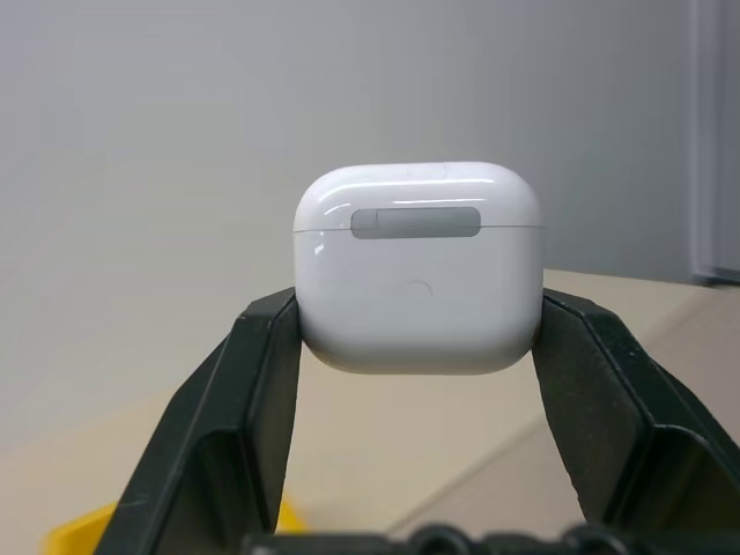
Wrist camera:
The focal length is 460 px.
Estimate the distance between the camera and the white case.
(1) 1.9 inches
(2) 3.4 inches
2
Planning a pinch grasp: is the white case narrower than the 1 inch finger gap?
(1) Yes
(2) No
2
